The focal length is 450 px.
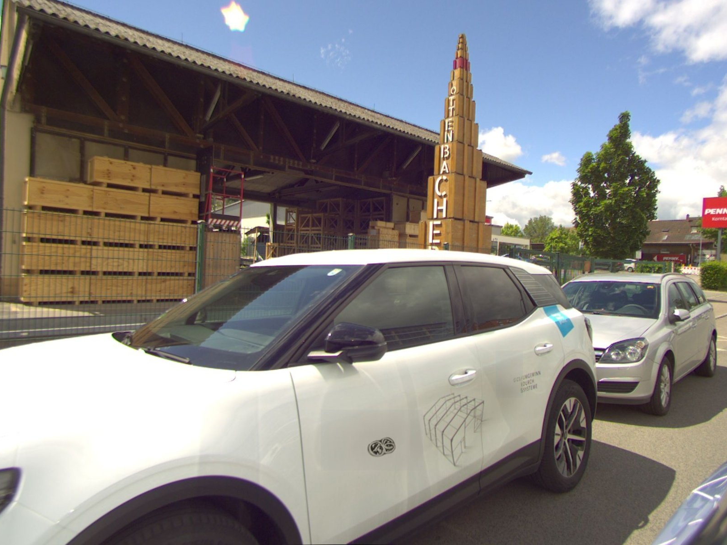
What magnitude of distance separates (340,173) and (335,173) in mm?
259

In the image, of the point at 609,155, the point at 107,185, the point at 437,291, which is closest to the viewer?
the point at 437,291

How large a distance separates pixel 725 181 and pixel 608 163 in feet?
69.6

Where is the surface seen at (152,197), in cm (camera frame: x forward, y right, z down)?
(1186, -565, -192)

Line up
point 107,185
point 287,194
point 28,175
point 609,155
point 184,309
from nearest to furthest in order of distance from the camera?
point 184,309
point 28,175
point 107,185
point 609,155
point 287,194

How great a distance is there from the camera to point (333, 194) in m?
28.3

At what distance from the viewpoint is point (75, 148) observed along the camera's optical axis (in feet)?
37.1

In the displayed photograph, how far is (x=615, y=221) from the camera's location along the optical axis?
22.8 meters

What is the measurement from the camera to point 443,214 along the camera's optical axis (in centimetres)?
1021

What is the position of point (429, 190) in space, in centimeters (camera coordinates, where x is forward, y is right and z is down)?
(1044, 151, -183)

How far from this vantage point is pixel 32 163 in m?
10.7

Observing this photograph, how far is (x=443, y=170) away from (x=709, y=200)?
3040 centimetres

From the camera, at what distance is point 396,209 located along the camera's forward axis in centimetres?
1933

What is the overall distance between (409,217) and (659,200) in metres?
12.8

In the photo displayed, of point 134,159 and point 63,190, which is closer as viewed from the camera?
point 63,190

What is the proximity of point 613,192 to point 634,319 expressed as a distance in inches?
806

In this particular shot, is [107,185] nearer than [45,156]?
No

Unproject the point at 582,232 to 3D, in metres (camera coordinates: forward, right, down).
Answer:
(24.41, 11.58, -2.02)

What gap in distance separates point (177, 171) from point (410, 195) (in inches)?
414

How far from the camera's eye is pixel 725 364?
7572 mm

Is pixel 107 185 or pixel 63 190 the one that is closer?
pixel 63 190

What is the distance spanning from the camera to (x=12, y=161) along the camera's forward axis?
414 inches

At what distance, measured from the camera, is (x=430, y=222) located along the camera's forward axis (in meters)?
10.3
